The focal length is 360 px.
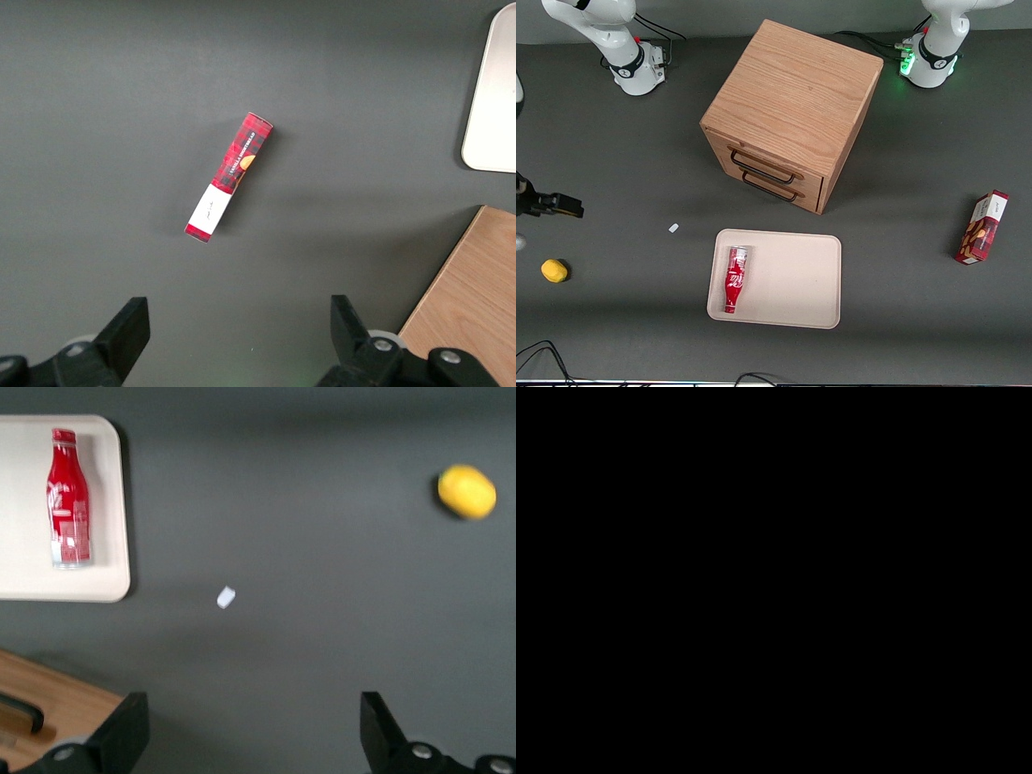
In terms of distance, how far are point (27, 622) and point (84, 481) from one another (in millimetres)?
249

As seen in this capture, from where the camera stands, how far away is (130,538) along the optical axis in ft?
1.801

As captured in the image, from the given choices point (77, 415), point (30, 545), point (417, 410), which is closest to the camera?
point (417, 410)

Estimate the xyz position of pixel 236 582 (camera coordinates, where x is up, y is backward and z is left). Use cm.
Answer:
(-0.3, -54.8, 3.2)

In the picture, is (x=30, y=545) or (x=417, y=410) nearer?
(x=417, y=410)

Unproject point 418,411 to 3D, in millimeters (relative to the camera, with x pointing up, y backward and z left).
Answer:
(232, -477, -220)

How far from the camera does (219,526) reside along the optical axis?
1.749 ft

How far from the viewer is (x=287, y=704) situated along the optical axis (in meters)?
0.581

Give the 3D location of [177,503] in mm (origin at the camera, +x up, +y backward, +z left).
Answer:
(113, -532, 117)

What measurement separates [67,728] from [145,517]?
31.0cm

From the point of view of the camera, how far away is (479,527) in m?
0.500

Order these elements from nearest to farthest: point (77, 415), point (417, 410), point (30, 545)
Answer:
point (417, 410) < point (77, 415) < point (30, 545)

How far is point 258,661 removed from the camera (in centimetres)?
57.0

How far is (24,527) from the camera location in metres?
0.559

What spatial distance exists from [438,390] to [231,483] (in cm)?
31.0

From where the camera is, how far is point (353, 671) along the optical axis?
0.560 metres

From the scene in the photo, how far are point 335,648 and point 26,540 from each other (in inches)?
19.73

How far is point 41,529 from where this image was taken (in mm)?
557

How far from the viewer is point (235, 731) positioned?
59.8 cm

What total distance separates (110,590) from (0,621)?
0.197 meters

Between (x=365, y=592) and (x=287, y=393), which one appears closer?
(x=287, y=393)

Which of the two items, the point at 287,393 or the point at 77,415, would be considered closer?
the point at 287,393

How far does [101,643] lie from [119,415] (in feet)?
1.142
